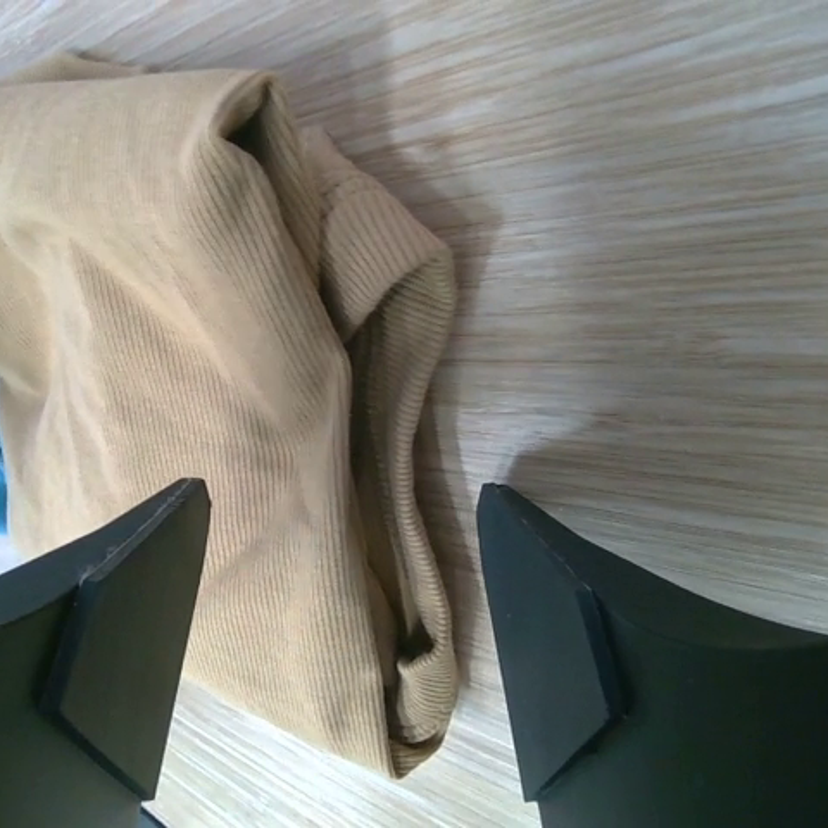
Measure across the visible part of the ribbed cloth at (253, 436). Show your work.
Actual size ≈ 21.9 cm
Opposite edges: (43, 64), (431, 750)
Size in the image = √((431 - 43)² + (750 - 64)²) = 788 px
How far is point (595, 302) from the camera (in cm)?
12.2
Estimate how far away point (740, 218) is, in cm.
10.3
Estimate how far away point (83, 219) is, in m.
0.138
